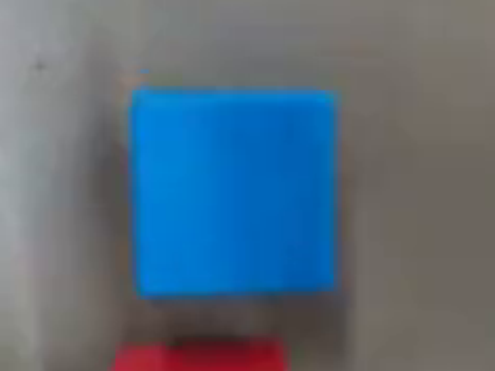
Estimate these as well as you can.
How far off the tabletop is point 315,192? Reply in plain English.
Measured up from the tabletop, point 315,192 is at 1.3 inches.
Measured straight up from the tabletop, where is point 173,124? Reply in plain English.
Point 173,124 is 1.2 inches above the tabletop.
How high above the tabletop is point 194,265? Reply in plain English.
Measured up from the tabletop, point 194,265 is at 1.2 inches.
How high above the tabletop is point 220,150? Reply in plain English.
Measured up from the tabletop, point 220,150 is at 1.2 inches.
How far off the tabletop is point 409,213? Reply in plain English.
Measured up from the tabletop, point 409,213 is at 0.0 inches.
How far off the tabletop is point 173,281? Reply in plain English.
Point 173,281 is 1.2 inches above the tabletop.
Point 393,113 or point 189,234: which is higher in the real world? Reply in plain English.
The one that's higher is point 189,234.
